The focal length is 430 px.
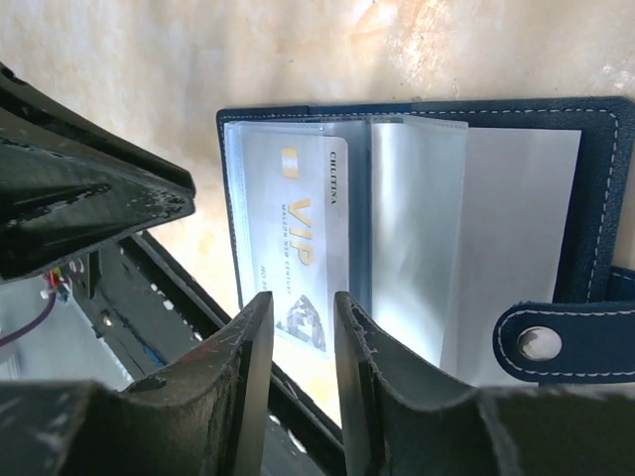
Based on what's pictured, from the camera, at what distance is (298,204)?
0.537 ft

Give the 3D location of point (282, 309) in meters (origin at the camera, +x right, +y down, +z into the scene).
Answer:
(-0.016, 0.032, 0.191)

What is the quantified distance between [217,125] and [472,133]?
12.4 cm

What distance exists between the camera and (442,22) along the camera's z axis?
0.12 metres

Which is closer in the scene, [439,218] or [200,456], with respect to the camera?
[200,456]

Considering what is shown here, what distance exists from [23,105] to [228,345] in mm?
134

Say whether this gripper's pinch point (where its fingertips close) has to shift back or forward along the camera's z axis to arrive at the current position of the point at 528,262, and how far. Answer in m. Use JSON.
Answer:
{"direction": "back", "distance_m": 0.025}

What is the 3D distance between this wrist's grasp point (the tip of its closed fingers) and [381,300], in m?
0.03

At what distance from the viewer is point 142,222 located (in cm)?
18.3

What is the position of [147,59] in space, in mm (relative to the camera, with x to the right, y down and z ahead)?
(-92, -97, 231)

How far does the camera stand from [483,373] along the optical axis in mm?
138

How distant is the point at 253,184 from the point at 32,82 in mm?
290

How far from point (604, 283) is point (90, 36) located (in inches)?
11.80

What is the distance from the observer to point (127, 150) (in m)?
0.18

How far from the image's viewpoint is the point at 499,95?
12.0cm

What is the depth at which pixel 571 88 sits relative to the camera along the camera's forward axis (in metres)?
0.11

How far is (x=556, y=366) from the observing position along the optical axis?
0.10 m

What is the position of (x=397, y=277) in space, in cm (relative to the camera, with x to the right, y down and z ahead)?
(2.7, 1.3, 14.7)

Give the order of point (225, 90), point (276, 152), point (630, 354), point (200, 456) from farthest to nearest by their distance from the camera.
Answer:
point (225, 90) → point (276, 152) → point (630, 354) → point (200, 456)

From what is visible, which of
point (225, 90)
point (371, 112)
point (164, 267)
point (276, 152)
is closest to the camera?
point (371, 112)

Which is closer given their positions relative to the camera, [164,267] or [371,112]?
[371,112]

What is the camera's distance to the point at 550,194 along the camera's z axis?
0.374 ft

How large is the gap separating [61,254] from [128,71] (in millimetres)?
125

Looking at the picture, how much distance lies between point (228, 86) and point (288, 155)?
0.06m

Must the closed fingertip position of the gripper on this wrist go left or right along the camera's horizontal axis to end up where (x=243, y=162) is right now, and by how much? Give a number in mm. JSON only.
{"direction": "left", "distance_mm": 27}

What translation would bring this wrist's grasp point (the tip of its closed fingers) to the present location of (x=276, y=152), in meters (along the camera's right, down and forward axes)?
(-0.011, -0.055, 0.017)

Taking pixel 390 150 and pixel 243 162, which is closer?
pixel 390 150
